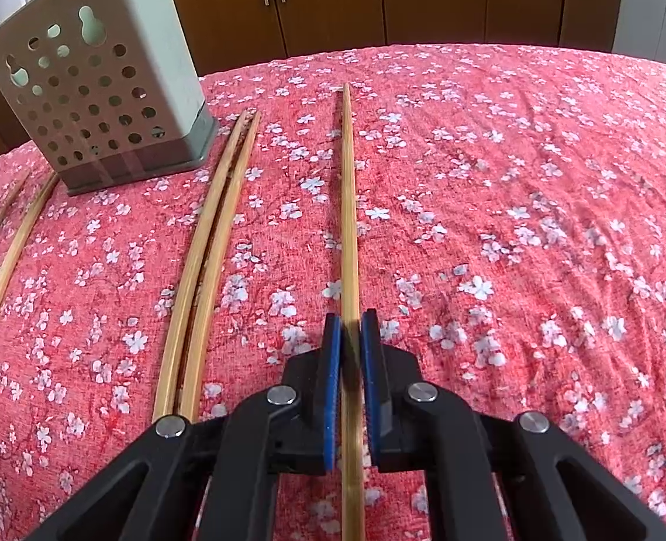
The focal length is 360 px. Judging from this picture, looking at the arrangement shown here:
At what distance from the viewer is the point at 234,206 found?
17.7 cm

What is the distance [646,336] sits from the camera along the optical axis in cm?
10.3

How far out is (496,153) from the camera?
0.18 m

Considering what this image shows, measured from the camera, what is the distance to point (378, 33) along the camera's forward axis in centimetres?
110.0

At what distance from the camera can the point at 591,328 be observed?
112 millimetres

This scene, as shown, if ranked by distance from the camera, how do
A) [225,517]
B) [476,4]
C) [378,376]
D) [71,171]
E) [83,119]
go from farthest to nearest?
1. [476,4]
2. [71,171]
3. [83,119]
4. [378,376]
5. [225,517]

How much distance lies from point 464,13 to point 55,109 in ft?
4.55

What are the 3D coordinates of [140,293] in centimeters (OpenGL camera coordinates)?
(-9.1, -1.3, -15.5)

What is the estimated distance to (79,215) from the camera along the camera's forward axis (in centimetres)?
20.1

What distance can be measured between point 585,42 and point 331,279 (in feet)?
5.80

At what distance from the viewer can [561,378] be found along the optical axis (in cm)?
10.4

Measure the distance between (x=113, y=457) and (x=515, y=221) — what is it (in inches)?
7.87

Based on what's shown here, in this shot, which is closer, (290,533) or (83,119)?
(290,533)

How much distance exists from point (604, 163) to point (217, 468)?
0.23m

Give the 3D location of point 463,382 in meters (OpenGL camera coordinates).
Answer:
(0.043, -0.038, -0.112)

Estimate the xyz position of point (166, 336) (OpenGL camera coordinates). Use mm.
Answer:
(-71, -29, -140)

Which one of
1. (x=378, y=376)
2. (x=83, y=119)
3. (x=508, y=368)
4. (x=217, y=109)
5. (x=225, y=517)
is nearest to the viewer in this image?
(x=225, y=517)

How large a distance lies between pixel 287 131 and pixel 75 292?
16.1cm

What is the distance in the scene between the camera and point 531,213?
5.90 inches

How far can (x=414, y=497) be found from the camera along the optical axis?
94 millimetres

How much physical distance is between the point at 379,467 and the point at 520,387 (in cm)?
6.3

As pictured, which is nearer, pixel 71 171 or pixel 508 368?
pixel 508 368

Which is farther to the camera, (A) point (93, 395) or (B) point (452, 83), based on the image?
(B) point (452, 83)
